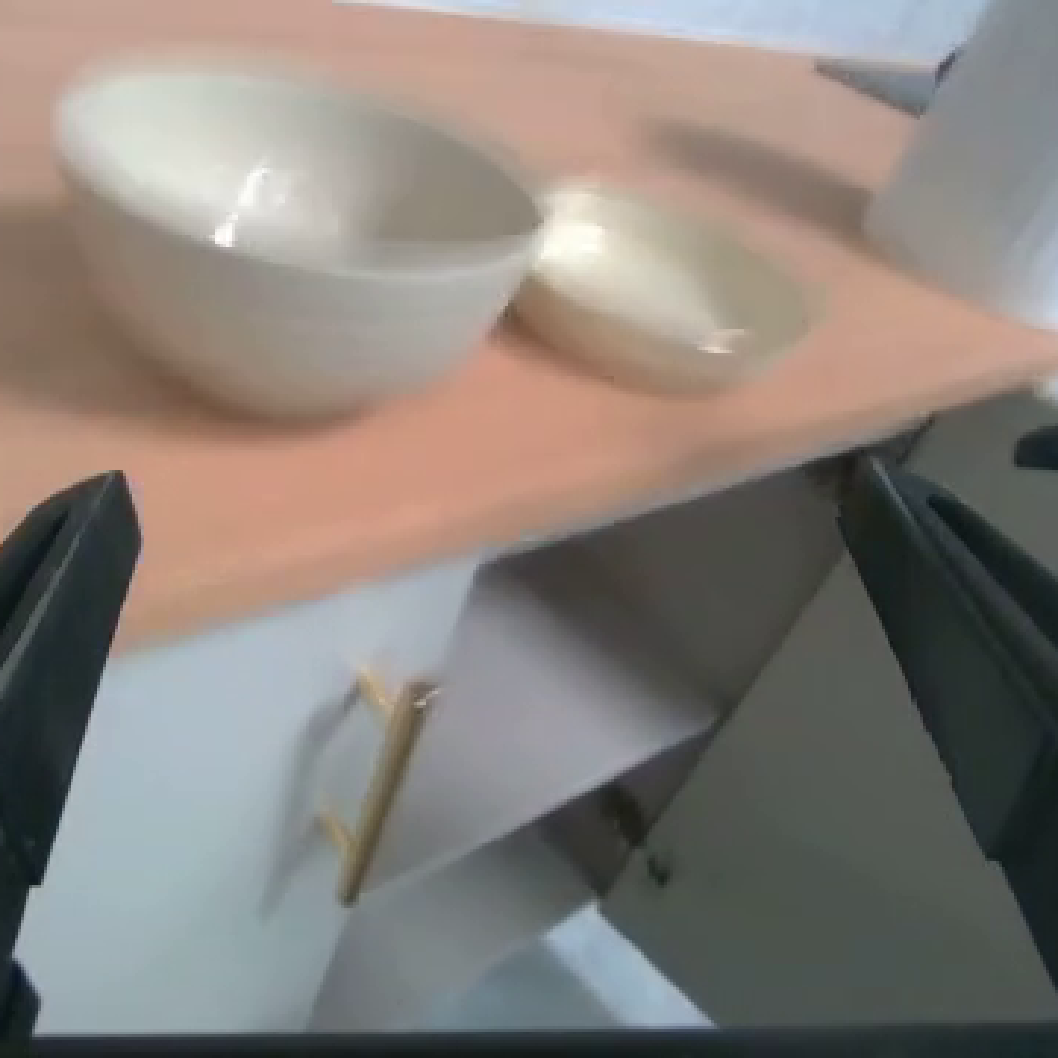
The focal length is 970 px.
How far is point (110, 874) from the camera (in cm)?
35.5
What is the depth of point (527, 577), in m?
0.863
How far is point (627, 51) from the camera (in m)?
0.915
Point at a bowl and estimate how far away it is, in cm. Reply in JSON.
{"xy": [304, 230], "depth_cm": 37.3}
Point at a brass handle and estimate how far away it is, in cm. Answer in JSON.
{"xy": [404, 706], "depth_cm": 35.9}
